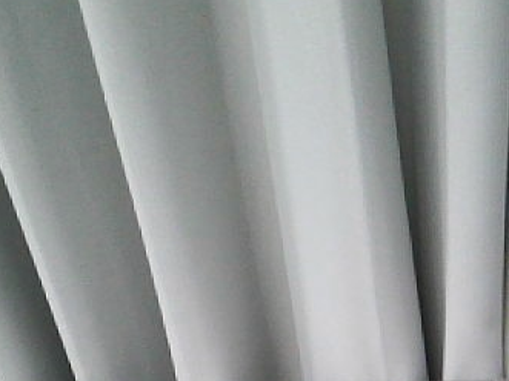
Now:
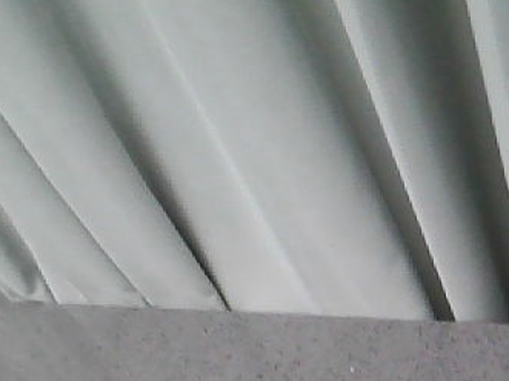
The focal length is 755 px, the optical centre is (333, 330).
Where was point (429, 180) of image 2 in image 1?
out of view
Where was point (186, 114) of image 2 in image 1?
out of view
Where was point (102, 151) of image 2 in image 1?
out of view
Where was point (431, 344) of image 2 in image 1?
out of view
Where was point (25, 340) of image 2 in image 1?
out of view
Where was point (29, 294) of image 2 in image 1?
out of view
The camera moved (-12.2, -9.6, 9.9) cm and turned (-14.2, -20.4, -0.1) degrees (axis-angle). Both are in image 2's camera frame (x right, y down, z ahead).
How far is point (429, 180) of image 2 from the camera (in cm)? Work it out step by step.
Same point in image 1: out of view, so can't triangulate
Estimated depth ≈ 47.8 cm
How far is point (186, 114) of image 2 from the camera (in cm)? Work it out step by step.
Same point in image 1: out of view, so can't triangulate
Estimated depth ≈ 52.4 cm
